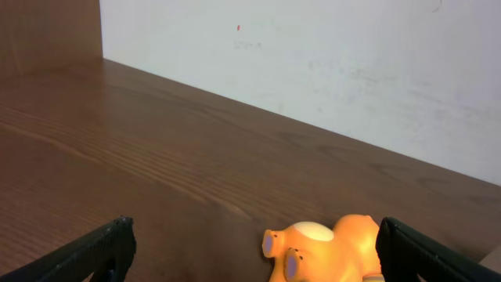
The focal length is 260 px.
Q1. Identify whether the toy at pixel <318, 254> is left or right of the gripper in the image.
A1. Right.

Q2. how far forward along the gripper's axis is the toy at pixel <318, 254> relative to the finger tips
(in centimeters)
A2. ~8.1 cm.

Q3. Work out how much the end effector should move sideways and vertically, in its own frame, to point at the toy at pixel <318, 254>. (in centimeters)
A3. 5.8 cm to the right and 10.9 cm down.

